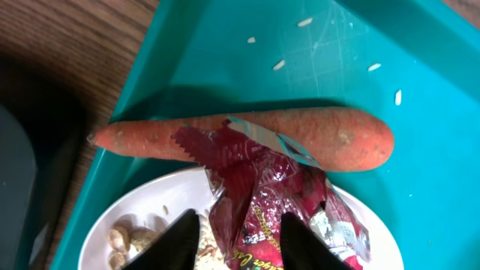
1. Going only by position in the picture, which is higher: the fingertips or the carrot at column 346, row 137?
the carrot at column 346, row 137
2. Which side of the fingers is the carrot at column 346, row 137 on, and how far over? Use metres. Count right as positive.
0.043
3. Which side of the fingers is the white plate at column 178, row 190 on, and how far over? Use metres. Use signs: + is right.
-0.032
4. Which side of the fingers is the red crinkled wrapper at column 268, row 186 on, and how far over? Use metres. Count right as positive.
0.010
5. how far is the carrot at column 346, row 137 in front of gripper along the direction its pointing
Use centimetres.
1.7
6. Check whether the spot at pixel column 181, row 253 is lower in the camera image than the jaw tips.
yes
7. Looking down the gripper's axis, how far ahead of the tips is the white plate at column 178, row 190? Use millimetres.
31
